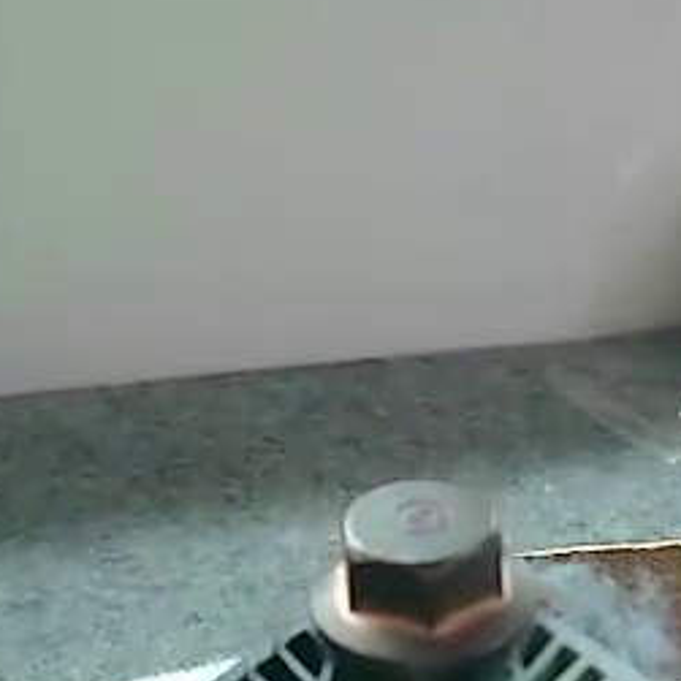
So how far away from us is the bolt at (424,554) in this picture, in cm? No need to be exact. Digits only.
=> 11
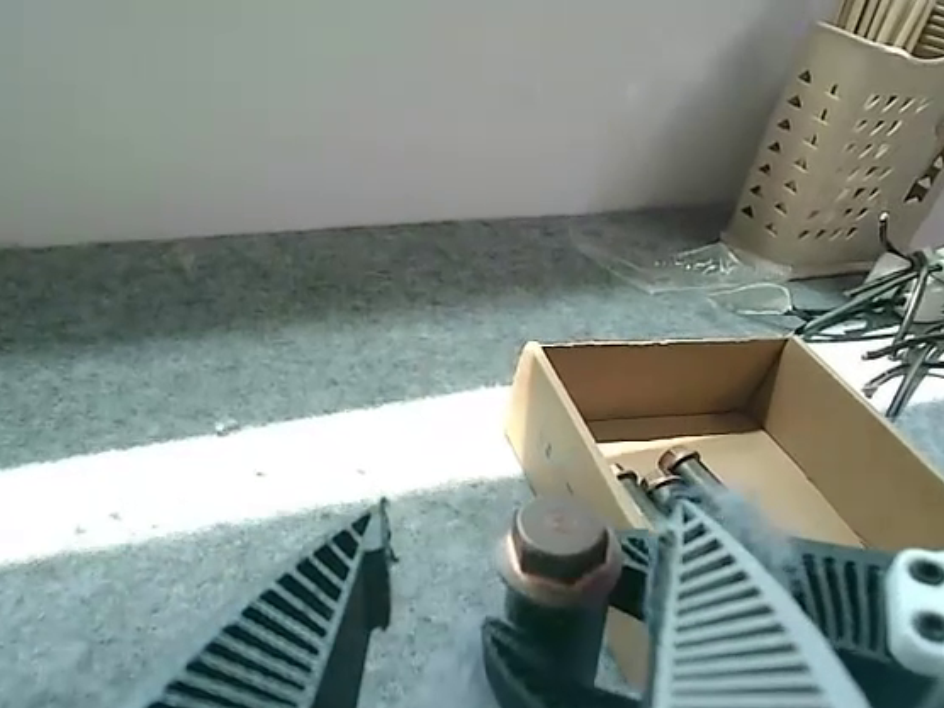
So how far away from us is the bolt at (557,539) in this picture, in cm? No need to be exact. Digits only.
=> 12
